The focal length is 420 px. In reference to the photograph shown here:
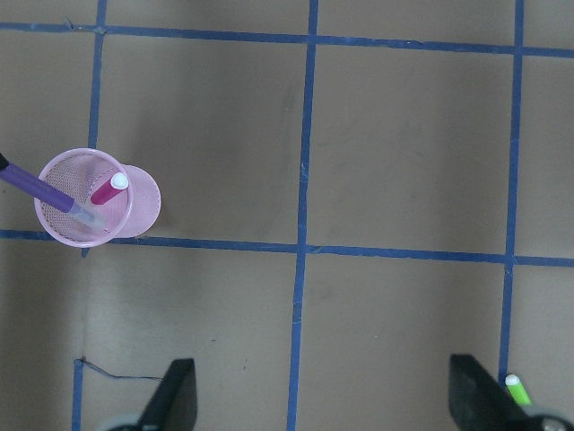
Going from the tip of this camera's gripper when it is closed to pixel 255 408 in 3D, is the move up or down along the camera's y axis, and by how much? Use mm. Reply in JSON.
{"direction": "down", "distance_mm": 163}

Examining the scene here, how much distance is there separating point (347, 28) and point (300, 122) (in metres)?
0.121

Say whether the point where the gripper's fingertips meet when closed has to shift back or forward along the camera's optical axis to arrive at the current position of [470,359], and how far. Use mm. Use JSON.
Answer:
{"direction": "back", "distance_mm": 22}

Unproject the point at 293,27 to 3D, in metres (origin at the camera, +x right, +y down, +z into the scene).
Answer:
(0.006, -0.216, 0.479)

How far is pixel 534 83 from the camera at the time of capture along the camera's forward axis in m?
0.479

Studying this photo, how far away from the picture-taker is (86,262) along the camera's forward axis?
1.572ft

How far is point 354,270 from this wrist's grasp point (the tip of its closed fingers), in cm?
32.5

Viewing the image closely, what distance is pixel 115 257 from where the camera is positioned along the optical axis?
18.87 inches

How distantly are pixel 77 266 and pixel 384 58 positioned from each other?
42.5 cm

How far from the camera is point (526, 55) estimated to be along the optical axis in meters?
0.479

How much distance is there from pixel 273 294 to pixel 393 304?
0.450 feet

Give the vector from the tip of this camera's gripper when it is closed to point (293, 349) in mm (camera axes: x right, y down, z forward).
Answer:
(-6, 96, 318)

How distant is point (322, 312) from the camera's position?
47.9cm

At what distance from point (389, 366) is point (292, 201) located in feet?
0.720

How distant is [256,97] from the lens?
479mm

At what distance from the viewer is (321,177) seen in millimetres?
479

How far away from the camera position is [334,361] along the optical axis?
1.569 ft

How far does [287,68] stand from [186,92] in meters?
0.119

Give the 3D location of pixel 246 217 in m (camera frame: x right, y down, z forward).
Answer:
(-0.049, 0.003, 0.479)

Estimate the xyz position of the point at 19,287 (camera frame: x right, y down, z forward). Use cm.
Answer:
(-31.1, 8.3, 47.9)

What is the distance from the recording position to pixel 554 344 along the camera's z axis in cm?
47.8

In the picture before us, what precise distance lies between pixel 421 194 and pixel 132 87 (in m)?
0.354
